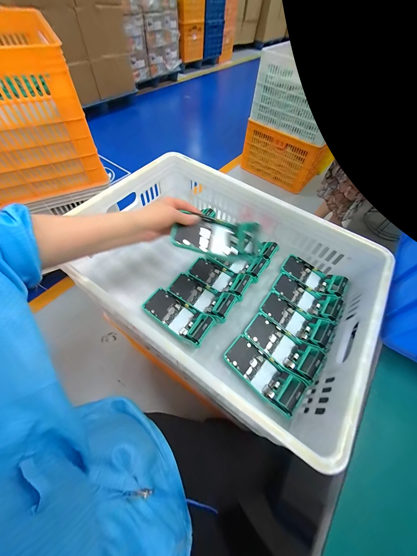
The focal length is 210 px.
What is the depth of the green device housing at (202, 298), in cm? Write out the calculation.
Opposite edges: (174, 281), (230, 310)
Real size ≈ 15.9 cm
Apparent size = √((230 − 174)² + (310 − 281)²) = 63 px
Depth = focal length × real size / apparent size = 210 × 15.9 / 63 = 53.0 cm
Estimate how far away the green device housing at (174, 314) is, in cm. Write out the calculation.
Opposite edges: (148, 299), (206, 333)
Real size ≈ 16.1 cm
Apparent size = √((206 − 148)² + (333 − 299)²) = 67 px
Depth = focal length × real size / apparent size = 210 × 16.1 / 67 = 50.5 cm
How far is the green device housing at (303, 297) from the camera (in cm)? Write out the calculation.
Opposite edges: (273, 285), (339, 314)
Real size ≈ 18.7 cm
Apparent size = √((339 − 273)² + (314 − 285)²) = 72 px
Depth = focal length × real size / apparent size = 210 × 18.7 / 72 = 54.5 cm
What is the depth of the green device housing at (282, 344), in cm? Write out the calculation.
Opposite edges: (246, 327), (318, 369)
Real size ≈ 18.7 cm
Apparent size = √((318 − 246)² + (369 − 327)²) = 83 px
Depth = focal length × real size / apparent size = 210 × 18.7 / 83 = 47.3 cm
